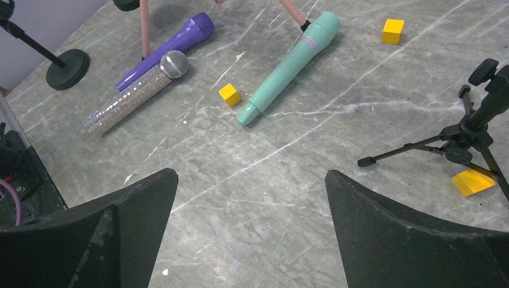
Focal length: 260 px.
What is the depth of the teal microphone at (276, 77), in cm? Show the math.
True span ≈ 23.5 cm
Opposite edges: (236, 119), (337, 16)
Span in the image = √((337 - 236)² + (119 - 16)²) = 144 px
Distance = focal length × true span / span in the image = 260 × 23.5 / 144 = 42.4 cm
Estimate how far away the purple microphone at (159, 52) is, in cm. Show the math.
True span ≈ 19.2 cm
Opposite edges: (131, 70), (211, 20)
Span in the image = √((211 - 131)² + (70 - 20)²) = 94 px
Distance = focal length × true span / span in the image = 260 × 19.2 / 94 = 53.1 cm
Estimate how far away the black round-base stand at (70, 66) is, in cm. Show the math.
True span ≈ 11.1 cm
Opposite edges: (52, 87), (84, 52)
Span in the image = √((84 - 52)² + (87 - 52)²) = 47 px
Distance = focal length × true span / span in the image = 260 × 11.1 / 47 = 61.4 cm
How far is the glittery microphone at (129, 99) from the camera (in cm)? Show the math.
True span ≈ 23.9 cm
Opposite edges: (89, 132), (185, 55)
Span in the image = √((185 - 89)² + (132 - 55)²) = 123 px
Distance = focal length × true span / span in the image = 260 × 23.9 / 123 = 50.5 cm
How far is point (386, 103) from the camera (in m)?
0.381
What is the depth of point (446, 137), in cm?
27.1
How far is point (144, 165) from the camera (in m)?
0.459
